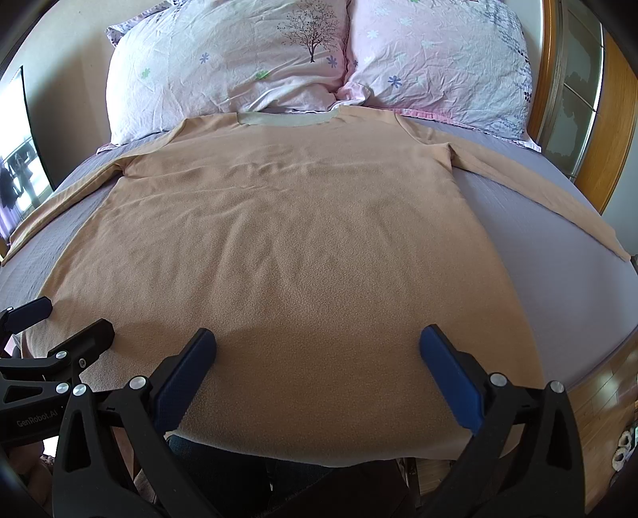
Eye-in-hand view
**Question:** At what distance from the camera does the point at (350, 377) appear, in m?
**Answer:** I'd say 0.104 m.

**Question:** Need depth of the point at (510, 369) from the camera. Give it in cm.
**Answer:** The depth is 9.4 cm.

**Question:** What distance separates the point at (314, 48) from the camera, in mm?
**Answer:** Its depth is about 325 mm.

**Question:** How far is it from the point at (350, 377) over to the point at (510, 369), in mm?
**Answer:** It's about 92 mm.

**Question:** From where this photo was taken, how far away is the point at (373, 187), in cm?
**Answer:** Roughly 20.5 cm from the viewpoint.

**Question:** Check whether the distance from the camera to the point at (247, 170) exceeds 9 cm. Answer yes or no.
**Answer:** yes

